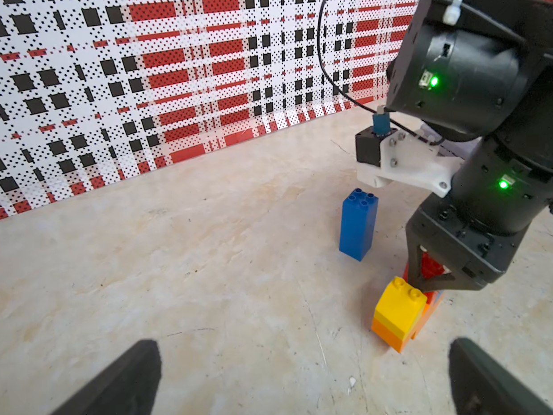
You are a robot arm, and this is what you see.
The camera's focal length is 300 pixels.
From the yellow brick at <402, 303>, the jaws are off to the left as seen in the photo.
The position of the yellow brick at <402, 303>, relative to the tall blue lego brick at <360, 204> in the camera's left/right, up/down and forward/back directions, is 2 cm to the right, 8 cm down and 7 cm back.
